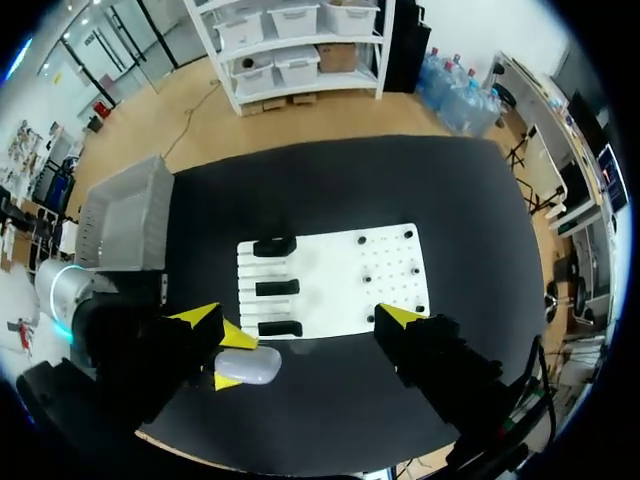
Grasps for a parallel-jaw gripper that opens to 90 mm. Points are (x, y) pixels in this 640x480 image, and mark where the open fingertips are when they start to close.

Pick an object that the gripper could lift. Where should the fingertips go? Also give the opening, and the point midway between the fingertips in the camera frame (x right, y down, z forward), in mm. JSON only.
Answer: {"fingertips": [[279, 275], [281, 302]], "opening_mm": 41, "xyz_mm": [-40, 82, 302]}

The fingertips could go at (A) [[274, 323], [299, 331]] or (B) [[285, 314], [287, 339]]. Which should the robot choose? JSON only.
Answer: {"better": "B", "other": "too_narrow"}

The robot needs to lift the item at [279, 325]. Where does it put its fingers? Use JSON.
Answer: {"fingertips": [[282, 313], [284, 340]]}

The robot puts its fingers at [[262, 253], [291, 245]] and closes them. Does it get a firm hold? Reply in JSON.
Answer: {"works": false, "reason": "too_narrow"}

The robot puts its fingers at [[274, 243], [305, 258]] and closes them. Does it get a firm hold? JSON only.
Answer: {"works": false, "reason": "finger_hits_object"}

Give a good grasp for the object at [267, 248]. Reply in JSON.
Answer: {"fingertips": [[276, 265], [277, 234]]}

